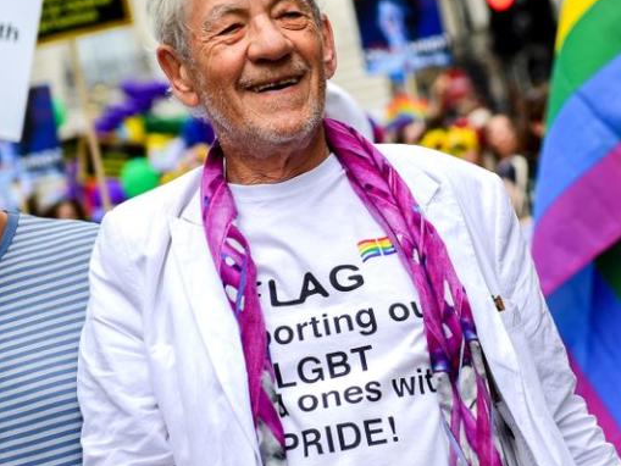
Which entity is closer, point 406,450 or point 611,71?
point 406,450

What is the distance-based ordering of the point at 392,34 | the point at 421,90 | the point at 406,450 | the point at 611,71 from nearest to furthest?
the point at 406,450 < the point at 611,71 < the point at 392,34 < the point at 421,90

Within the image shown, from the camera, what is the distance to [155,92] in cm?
1338

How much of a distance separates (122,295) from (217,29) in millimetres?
469

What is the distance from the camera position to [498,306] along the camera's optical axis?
247 centimetres

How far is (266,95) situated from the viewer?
2.45 meters

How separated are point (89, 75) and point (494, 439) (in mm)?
39310

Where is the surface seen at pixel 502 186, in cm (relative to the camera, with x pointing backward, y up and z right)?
(-265, 8, 35)

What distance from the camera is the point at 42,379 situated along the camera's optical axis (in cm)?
265

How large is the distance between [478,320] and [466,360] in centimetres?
7

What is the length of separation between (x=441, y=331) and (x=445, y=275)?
0.10 meters

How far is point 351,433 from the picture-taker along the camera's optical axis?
234 cm

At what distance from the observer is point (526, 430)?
2.37m

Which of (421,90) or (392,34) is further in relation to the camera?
(421,90)

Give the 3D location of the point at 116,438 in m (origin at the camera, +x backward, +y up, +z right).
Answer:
(-2.40, -0.33, -0.31)

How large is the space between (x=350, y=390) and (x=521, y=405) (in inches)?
11.0

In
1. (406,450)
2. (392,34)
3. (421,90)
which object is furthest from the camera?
(421,90)

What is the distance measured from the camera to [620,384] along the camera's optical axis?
4.16m

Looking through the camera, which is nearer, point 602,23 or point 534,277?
point 534,277

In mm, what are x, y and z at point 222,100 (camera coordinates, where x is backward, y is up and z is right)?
(-2477, 221, -147)

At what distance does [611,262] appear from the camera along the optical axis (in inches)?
166

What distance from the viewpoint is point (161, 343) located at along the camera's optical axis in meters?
2.40

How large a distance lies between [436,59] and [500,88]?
40802 millimetres
